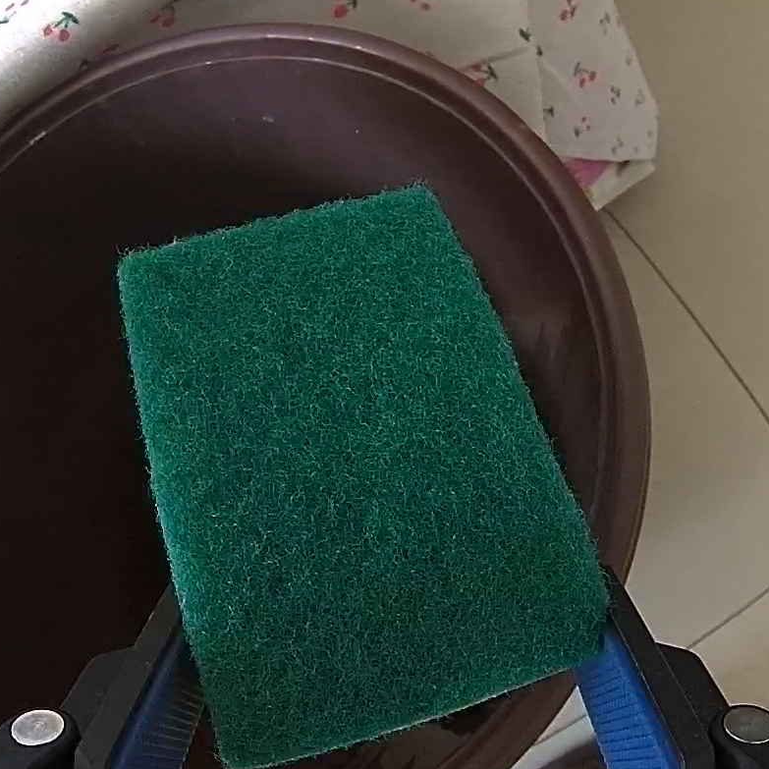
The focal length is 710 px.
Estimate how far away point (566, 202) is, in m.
0.167
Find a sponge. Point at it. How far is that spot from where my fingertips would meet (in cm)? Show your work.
Where the fingertips would meet: at (400, 575), depth ≈ 12.9 cm
Sponge: at (355, 501), depth ≈ 9.4 cm
Ahead = object depth − fingertip depth = 9.4 − 12.9 = -3.5 cm
Right of the fingertips ≈ -0.6 cm
Down from the fingertips ≈ -2.0 cm
Straight-line distance = √(ahead² + right² + down²) = √((-3.5)² + (-0.6)² + (-2.0)²) = 4.1 cm
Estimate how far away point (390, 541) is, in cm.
9.2
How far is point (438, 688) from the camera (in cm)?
8.5
